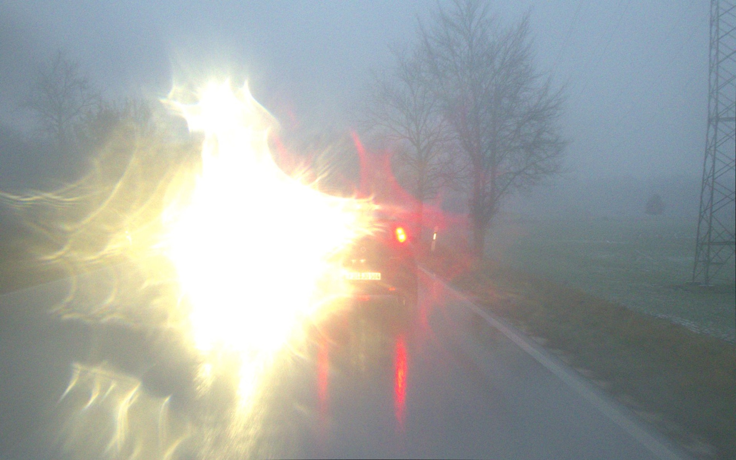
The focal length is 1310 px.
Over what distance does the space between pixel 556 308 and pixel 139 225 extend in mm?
23505

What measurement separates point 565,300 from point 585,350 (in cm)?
599

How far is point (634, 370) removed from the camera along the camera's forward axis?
11.7m

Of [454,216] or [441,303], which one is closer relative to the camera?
[441,303]

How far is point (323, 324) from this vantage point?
18.7 metres

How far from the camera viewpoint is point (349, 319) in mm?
18698

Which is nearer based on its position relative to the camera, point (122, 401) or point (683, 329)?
point (122, 401)

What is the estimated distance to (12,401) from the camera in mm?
10117

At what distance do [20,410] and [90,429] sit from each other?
2.69 ft

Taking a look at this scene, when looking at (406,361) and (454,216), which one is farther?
(454,216)

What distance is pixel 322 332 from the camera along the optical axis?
18706mm

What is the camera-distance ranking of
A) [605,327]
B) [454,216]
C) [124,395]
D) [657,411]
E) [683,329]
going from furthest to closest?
[454,216]
[605,327]
[683,329]
[124,395]
[657,411]

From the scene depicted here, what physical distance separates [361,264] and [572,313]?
3.04m

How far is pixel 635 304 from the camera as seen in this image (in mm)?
19918

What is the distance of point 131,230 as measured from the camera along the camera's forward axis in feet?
166

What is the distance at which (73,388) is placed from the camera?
35.1 feet

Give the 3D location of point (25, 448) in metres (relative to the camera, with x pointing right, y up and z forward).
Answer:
(-2.17, -1.41, 8.38)

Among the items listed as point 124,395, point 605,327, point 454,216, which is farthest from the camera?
point 454,216

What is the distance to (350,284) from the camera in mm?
18728

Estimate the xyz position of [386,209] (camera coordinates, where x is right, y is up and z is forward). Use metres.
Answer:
(0.29, 0.23, 18.84)

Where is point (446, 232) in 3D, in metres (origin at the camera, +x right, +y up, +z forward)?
(2.50, -0.22, 40.94)

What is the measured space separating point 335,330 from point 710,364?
24.2 ft

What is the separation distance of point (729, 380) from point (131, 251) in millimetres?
31743
